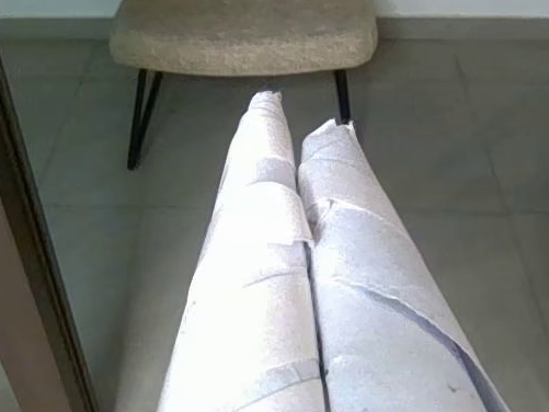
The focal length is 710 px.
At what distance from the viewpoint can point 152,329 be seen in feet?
5.207

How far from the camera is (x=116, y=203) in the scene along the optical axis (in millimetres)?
1854

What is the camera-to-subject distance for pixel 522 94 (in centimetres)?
213.3

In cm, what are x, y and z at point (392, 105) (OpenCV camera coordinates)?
(33.8, -28.7, 210.0)

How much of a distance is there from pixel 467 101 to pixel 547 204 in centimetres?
43.0

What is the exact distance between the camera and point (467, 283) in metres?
1.659

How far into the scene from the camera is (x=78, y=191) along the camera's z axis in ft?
6.192

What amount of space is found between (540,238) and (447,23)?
925 millimetres

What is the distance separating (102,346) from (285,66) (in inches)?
30.20

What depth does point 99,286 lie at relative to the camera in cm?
166.7

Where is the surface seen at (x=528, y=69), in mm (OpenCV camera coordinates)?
(767, -411, 2216)

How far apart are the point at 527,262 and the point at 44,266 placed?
118.0 cm

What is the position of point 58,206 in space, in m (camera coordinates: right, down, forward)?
(-0.571, 0.006, 1.838)

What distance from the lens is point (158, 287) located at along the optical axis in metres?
1.666

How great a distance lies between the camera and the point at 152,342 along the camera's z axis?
155.6 cm

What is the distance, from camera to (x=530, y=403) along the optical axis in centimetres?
144.1

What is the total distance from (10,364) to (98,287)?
0.644 metres

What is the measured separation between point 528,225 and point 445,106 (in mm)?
475
